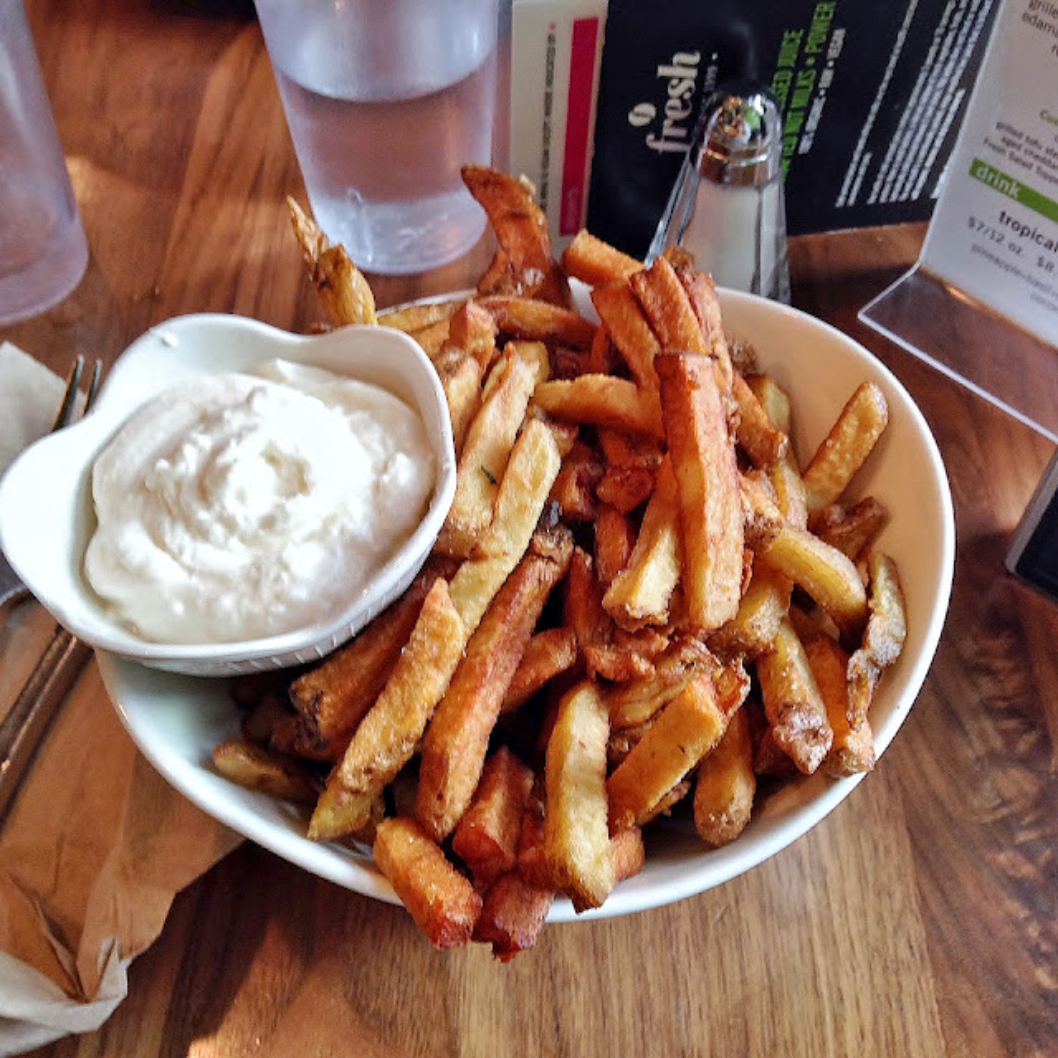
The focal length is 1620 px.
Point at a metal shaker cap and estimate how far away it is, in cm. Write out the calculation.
Pixel: (741, 139)
Edge pixels: (736, 185), (749, 91)
Apparent size = √((749 − 736)² + (185 − 91)²) = 95 px
Actual size ≈ 2.7 cm
Depth = focal length × actual size / apparent size = 1620 × 2.7 / 95 = 46.0 cm
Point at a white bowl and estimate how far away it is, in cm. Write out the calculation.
Pixel: (675, 847)
Edge pixels: (232, 827), (946, 496)
Apparent size = √((946 − 232)² + (827 − 496)²) = 787 px
Actual size ≈ 18.7 cm
Depth = focal length × actual size / apparent size = 1620 × 18.7 / 787 = 38.5 cm
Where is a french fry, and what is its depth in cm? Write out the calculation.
Pixel: (481, 691)
Edge pixels: (425, 830), (561, 526)
Apparent size = √((561 − 425)² + (830 − 526)²) = 333 px
Actual size ≈ 7.5 cm
Depth = focal length × actual size / apparent size = 1620 × 7.5 / 333 = 36.5 cm
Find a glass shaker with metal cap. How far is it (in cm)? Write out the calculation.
Pixel: (733, 195)
Edge pixels: (733, 91), (733, 288)
Apparent size = 288 − 91 = 197 px
Actual size ≈ 5.8 cm
Depth = focal length × actual size / apparent size = 1620 × 5.8 / 197 = 47.7 cm
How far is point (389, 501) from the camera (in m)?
0.38
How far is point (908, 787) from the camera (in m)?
0.42
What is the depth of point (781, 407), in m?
0.44
